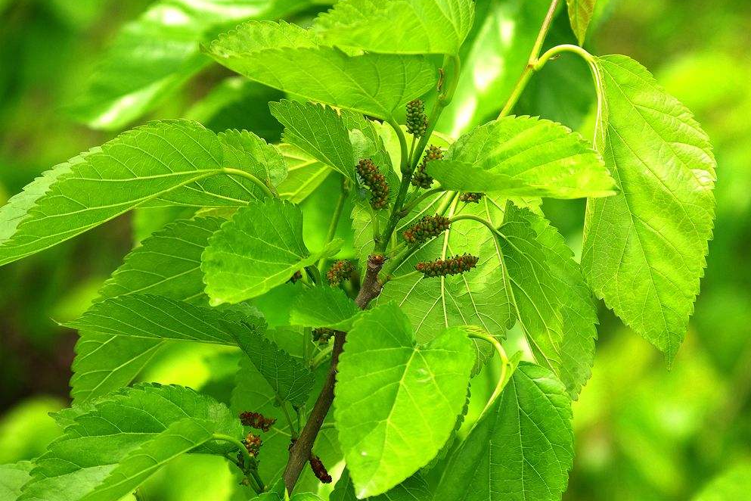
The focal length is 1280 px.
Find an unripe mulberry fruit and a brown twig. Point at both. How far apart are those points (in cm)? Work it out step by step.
Unripe mulberry fruit: at (448, 266), depth ≈ 42.1 cm
Brown twig: at (327, 390), depth ≈ 42.0 cm
Difference across the image ≈ 5.6 cm
Depth difference = 42.1 − 42.0 = 0.1 cm
Total distance = √(difference across the image² + depth difference²) = √(5.6² + 0.1²) = 5.6 cm
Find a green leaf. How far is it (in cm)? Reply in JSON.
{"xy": [650, 205], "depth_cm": 44.8}
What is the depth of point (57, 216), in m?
0.40
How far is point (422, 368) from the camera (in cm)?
39.2
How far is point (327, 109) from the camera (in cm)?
41.1
